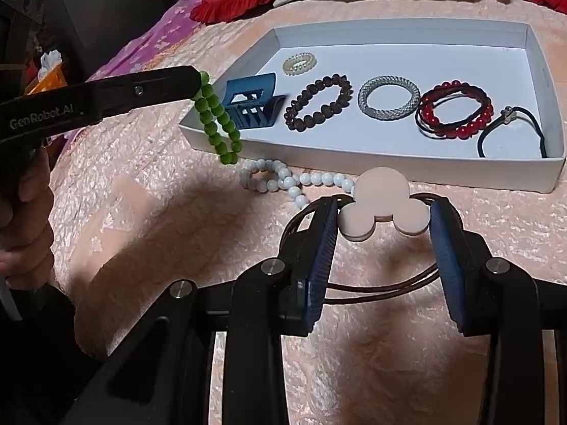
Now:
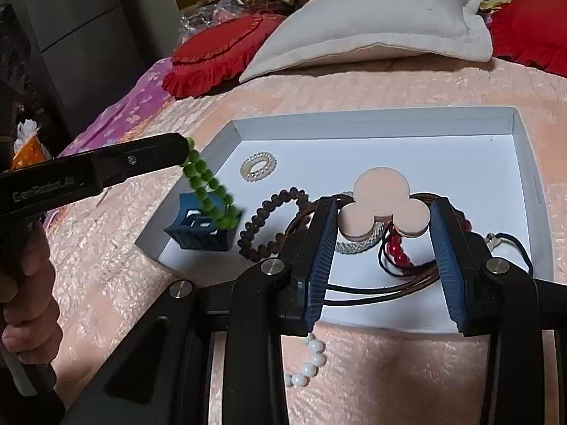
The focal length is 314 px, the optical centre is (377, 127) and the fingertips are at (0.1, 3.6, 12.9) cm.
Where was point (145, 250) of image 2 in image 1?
[188, 131]
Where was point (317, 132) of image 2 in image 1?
[354, 37]
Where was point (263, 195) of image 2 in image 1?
[306, 82]
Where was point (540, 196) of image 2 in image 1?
[549, 85]
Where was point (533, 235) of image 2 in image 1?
[543, 112]
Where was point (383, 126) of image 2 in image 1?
[412, 32]
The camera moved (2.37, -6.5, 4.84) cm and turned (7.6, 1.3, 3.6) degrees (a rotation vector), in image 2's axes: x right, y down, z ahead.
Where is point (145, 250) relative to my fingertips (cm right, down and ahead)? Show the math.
Match in image 1: (188, 131)
Lens distortion: too large to triangulate
Depth by eye ≈ 22.2 cm
Right of the camera ≈ -22.2 cm
Down from the camera ≈ 11.7 cm
Offset = (right, down, depth) - fingertips = (-22.2, 11.7, 22.2) - (0.1, 3.6, 12.9) = (-22.3, 8.1, 9.3) cm
Would closing now pinch that exact spot? no
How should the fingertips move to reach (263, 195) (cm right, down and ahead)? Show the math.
Match in image 1: (306, 82)
Lens distortion: too large to triangulate
Depth by eye ≈ 28.9 cm
Right of the camera ≈ -11.3 cm
Down from the camera ≈ 6.7 cm
Offset = (right, down, depth) - fingertips = (-11.3, 6.7, 28.9) - (0.1, 3.6, 12.9) = (-11.4, 3.1, 16.0) cm
Would closing now pinch that exact spot? no
